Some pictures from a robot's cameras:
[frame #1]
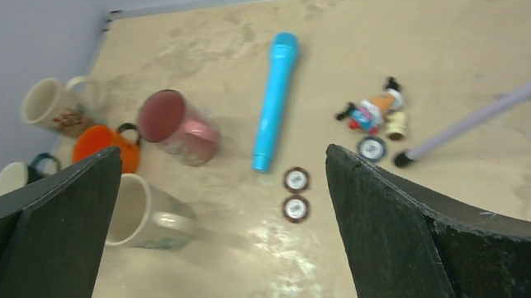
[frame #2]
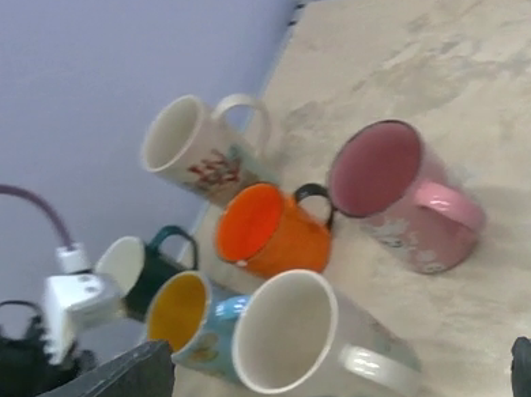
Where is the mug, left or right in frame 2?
right

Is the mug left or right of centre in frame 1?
left

